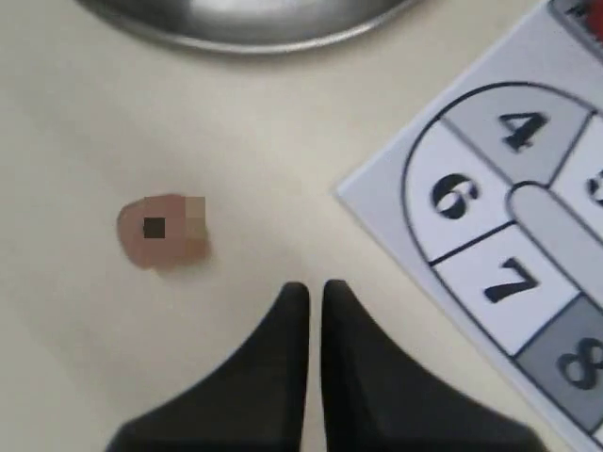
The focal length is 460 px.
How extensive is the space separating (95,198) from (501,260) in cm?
19.4

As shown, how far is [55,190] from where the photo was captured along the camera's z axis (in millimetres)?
225

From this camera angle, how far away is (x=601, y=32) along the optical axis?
0.731 ft

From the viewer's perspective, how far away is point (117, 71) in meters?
0.230

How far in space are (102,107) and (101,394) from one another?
0.136m

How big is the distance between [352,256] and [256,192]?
55mm

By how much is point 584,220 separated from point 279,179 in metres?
0.143

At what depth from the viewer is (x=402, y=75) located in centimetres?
22.7

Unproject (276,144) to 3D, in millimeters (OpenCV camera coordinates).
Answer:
(-12, -31, 225)

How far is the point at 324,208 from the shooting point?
0.222 meters

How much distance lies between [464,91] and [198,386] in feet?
0.656

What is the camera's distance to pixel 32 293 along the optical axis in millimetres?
221

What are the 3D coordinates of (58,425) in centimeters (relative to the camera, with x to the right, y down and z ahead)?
(-11.1, 10.0, 21.6)

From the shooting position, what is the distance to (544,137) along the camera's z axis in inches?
8.72

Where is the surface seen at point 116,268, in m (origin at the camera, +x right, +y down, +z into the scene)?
(-0.087, 0.029, 0.221)

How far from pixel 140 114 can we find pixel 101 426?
0.147 meters

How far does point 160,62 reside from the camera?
0.230m

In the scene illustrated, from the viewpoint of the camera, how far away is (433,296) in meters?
0.217
